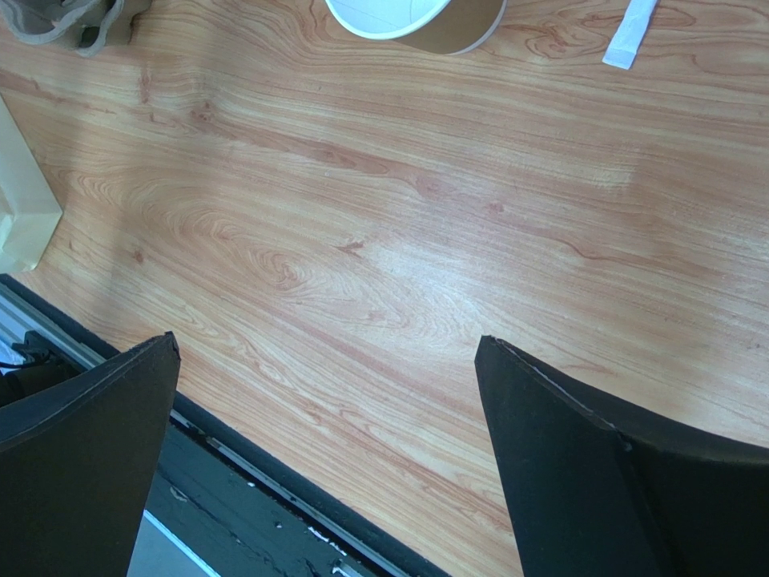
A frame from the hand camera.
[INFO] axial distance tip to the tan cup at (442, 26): 7.4 in.
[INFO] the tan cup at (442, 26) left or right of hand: Right.
